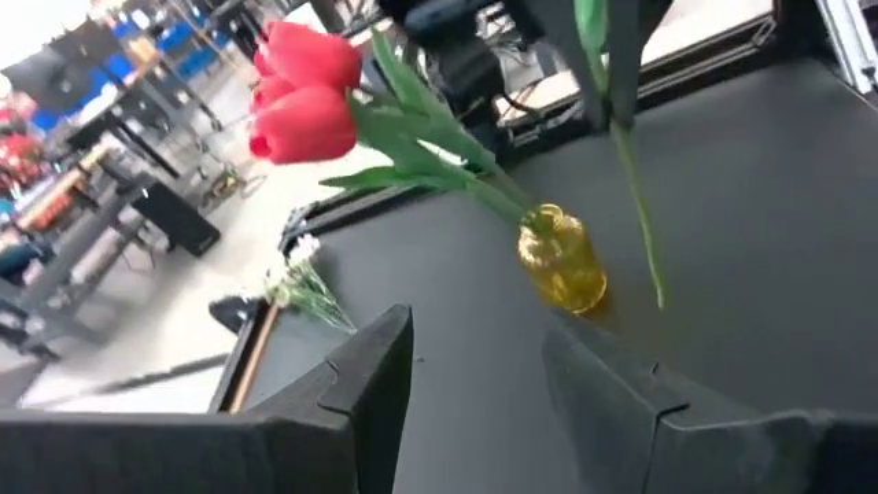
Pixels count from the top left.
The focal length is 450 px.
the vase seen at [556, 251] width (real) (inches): 2
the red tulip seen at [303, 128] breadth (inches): 1
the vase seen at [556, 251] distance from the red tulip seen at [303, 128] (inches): 9
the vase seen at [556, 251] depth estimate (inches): 14
